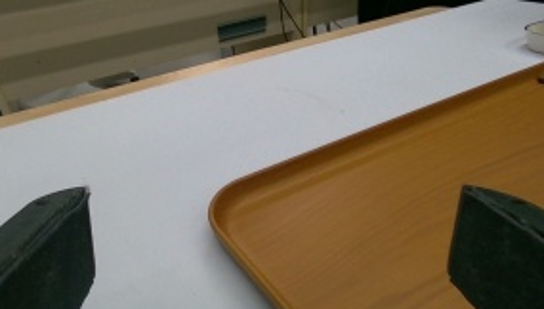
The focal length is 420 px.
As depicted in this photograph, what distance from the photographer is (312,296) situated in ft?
0.596

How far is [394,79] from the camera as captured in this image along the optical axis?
40.9cm

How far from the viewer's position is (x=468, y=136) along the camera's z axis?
0.978 ft

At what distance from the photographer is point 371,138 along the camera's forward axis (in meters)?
0.292

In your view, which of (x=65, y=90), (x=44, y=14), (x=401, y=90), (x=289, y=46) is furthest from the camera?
(x=65, y=90)

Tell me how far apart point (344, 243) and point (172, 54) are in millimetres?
1378

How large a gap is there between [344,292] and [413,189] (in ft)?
0.296

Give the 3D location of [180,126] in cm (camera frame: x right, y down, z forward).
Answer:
(-7.7, -2.3, 34.2)

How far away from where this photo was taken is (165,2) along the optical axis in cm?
137.8

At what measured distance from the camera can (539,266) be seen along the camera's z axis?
77mm

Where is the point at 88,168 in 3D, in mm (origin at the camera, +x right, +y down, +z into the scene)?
(-133, 10, 288)

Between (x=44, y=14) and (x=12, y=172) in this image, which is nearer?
(x=12, y=172)

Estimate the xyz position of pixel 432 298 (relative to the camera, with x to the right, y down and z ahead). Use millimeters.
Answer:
(67, 61, 179)

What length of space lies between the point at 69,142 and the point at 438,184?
273 millimetres

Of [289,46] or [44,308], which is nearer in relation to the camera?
[44,308]

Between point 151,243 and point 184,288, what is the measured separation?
0.133ft

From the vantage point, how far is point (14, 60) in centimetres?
119.8

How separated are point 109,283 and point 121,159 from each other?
12.5 centimetres

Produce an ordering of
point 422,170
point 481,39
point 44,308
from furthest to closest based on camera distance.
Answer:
1. point 481,39
2. point 422,170
3. point 44,308

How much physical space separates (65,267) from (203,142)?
24.2 centimetres

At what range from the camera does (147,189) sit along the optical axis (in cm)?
26.1

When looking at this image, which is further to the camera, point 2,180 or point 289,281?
point 2,180

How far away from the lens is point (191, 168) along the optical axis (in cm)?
28.3
